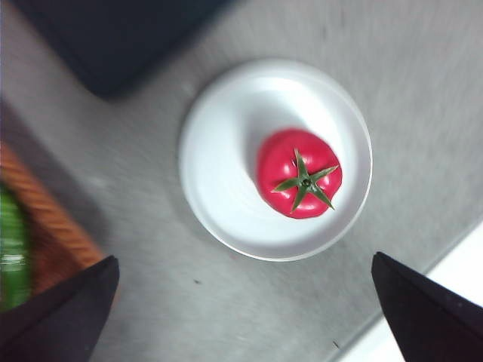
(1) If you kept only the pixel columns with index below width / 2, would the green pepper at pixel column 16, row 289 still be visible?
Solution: Yes.
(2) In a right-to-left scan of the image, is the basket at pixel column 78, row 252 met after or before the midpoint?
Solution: After.
